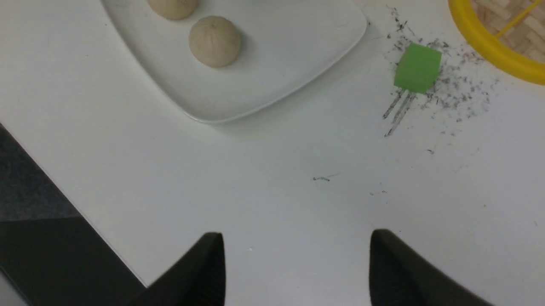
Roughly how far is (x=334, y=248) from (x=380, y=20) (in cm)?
25.5

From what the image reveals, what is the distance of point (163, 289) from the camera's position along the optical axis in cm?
8.0

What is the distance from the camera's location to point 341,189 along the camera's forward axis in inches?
14.14

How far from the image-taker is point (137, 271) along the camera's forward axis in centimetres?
32.9

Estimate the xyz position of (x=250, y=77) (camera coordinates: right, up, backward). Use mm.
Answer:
(-25, 84, -394)

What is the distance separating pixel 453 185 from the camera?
0.364m

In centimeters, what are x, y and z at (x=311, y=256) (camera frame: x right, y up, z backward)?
(3.3, -8.6, -33.8)

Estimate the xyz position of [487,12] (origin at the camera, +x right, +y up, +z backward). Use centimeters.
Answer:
(22.7, 15.6, -41.1)

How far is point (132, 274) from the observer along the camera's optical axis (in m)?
0.335

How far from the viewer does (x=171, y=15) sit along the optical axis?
0.392 meters

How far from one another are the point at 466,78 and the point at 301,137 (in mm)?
188

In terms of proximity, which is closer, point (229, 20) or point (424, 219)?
point (424, 219)

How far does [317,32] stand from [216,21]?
0.369ft

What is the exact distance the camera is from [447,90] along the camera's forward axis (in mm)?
398

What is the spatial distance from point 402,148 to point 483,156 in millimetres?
78

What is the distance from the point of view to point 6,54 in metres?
0.395

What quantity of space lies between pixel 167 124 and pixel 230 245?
13.3 centimetres

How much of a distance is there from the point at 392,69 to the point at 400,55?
0.067 feet

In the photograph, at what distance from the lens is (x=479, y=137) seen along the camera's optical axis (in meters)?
0.382
